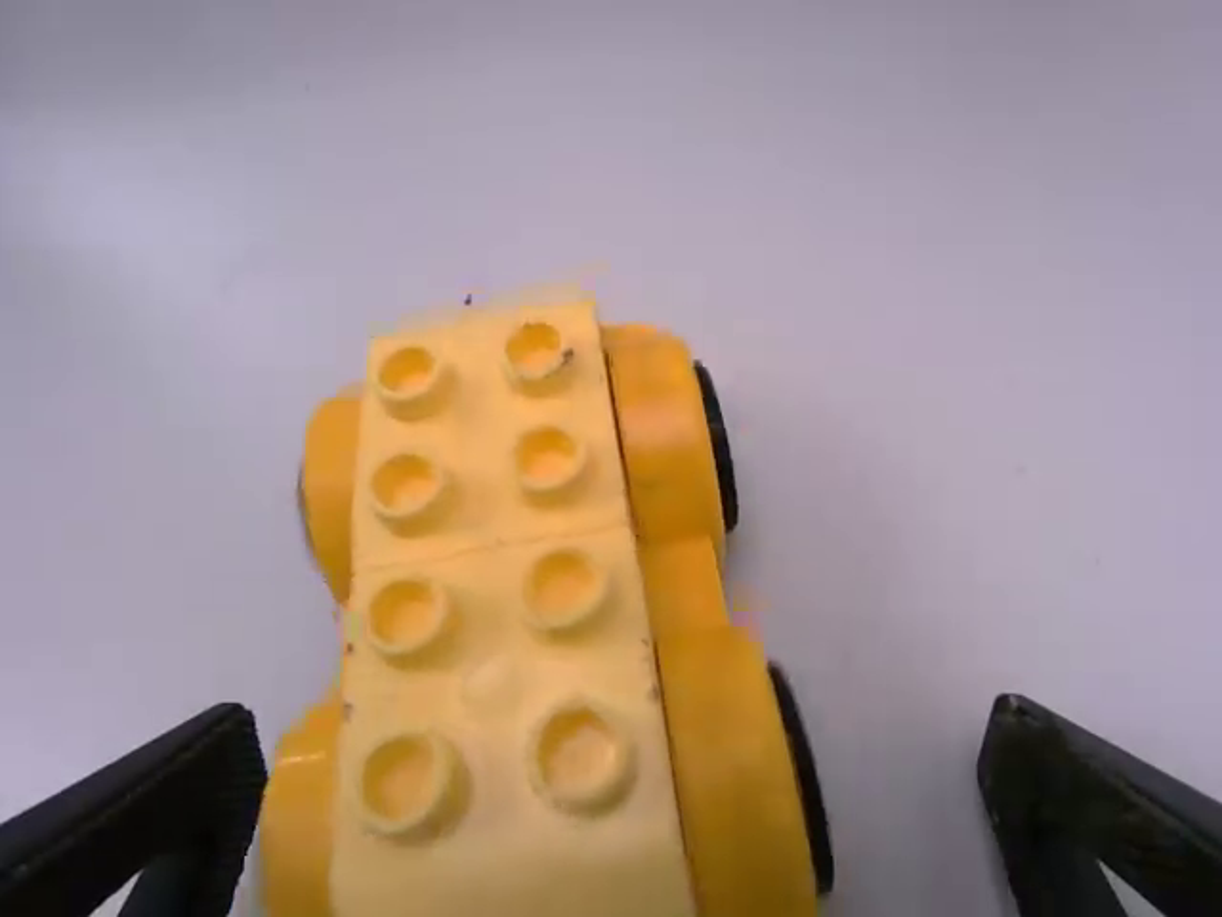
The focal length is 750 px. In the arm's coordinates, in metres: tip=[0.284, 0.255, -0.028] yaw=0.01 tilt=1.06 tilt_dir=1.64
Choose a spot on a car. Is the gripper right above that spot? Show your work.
Car: pixel (516, 633)
Going straight down, the gripper lands at: (618, 741)
Error right in the picture ≈ -0.007 m
Error up in the picture ≈ 0.003 m
Picture right, in the arm's axes = (cos(yaw), sin(yaw)) = (cos(0.01), sin(0.01)) = (1.000, 0.010)
Picture up, in the arm's axes = (-sin(yaw), cos(yaw)) = (-0.010, 1.000)
Move = error right · picture right + error up · picture up = -0.007 · (1.000, 0.010) + 0.003 · (-0.010, 1.000) = (-0.007, 0.003) m
New position = tip + move = (0.284, 0.255) + (-0.007, 0.003) = (0.277, 0.258) m
Distance to move = √((-0.007)² + 0.003²) = 0.008 m
Lined up (within 0.02 m)? 0.008 < 0.02, so yes
